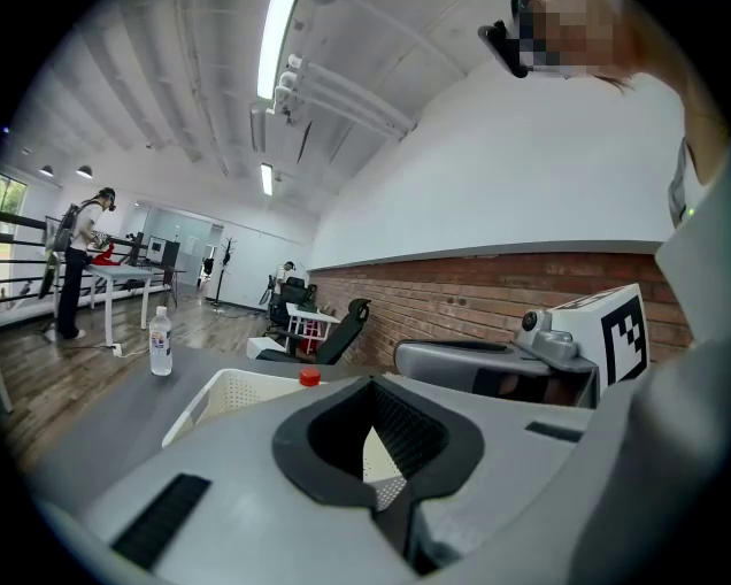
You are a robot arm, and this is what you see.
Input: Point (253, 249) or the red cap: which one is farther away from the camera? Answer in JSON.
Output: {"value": "point (253, 249)"}
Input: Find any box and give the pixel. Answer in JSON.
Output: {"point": [223, 397]}
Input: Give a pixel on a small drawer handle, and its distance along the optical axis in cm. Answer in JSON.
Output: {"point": null, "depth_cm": null}
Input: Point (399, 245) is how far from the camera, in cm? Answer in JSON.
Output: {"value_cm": 113}
